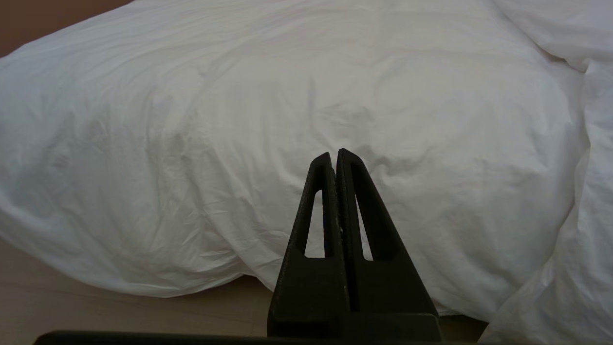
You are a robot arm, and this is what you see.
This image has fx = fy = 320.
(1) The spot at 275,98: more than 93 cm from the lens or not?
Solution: No.
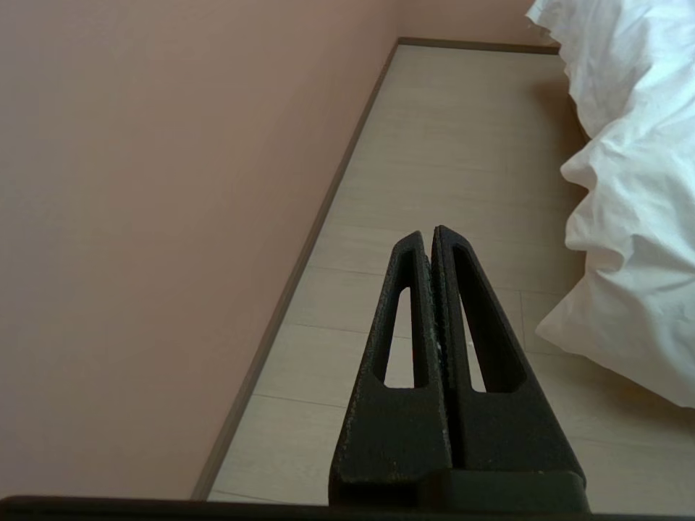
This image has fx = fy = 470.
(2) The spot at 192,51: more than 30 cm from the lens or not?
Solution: Yes.
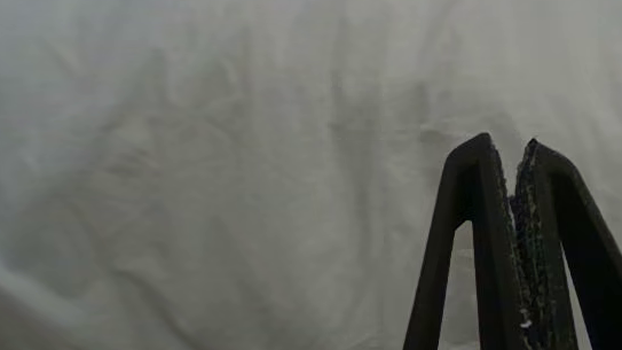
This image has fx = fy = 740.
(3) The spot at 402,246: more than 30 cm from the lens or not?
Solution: Yes.
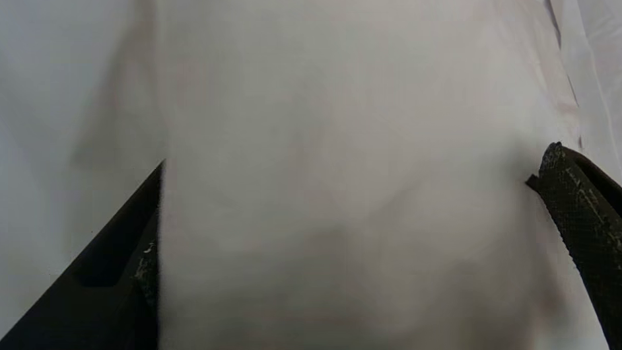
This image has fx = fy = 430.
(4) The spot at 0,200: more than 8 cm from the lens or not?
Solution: Yes.
